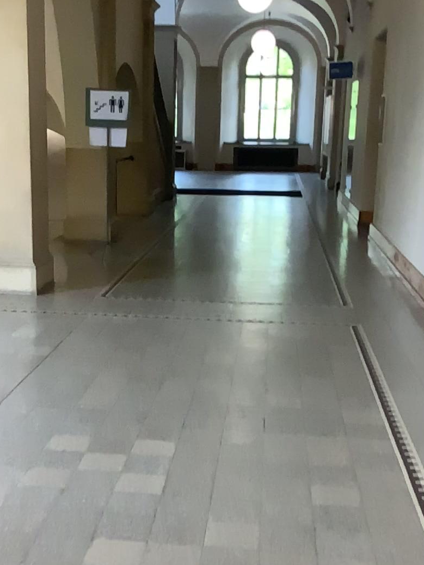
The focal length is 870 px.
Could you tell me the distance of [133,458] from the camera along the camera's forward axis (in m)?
3.87

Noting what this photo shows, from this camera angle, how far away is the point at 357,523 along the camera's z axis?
3311 mm

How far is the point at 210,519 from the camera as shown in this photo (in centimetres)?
329

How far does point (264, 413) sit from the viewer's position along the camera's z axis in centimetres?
456

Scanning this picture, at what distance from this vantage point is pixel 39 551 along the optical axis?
2.96 metres

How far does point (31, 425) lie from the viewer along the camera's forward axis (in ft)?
13.8

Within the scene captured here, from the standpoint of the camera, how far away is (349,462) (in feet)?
12.9
